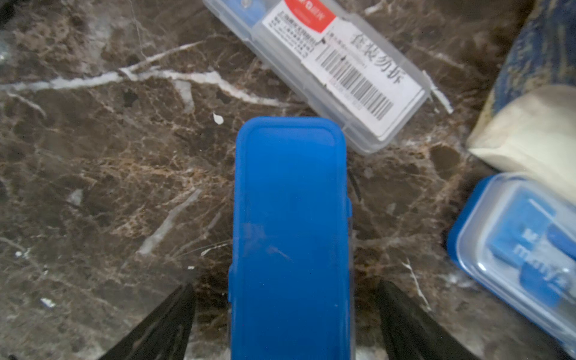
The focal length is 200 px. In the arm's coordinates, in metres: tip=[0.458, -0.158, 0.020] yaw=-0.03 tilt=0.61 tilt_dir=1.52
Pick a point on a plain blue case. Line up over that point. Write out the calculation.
Plain blue case: at (289, 276)
Going straight down, the gripper lands at: (286, 293)
Gap right in the picture ≈ 0.001 m
Gap up in the picture ≈ 0.012 m
Picture right, in the arm's axes = (cos(yaw), sin(yaw)) = (cos(-0.03), sin(-0.03)) = (1.000, -0.030)
Picture up, in the arm's axes = (-sin(yaw), cos(yaw)) = (0.030, 1.000)
Move = gap right · picture right + gap up · picture up = 0.001 · (1.000, -0.030) + 0.012 · (0.030, 1.000) = (0.001, 0.012) m
Target = tip + move = (0.458, -0.158) + (0.001, 0.012) = (0.459, -0.146) m
Distance to move = √(0.001² + 0.012²) = 0.012 m
Lined up before the move (within 0.02 m)? 0.012 < 0.02, so yes
